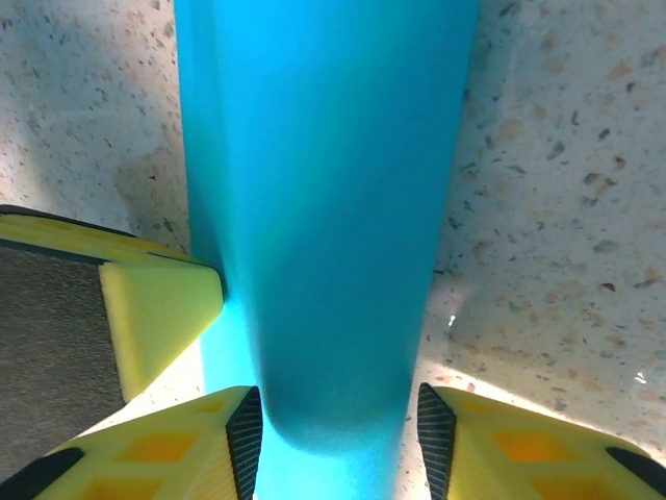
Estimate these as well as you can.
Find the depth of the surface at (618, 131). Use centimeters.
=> approximately 6.9 cm
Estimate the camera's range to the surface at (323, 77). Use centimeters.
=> approximately 7.2 cm
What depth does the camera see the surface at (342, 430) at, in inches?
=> approximately 4.0 in
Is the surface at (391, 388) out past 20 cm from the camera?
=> nope
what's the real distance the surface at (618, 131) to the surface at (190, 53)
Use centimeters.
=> approximately 9.8 cm
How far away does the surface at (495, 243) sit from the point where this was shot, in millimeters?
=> approximately 86 mm
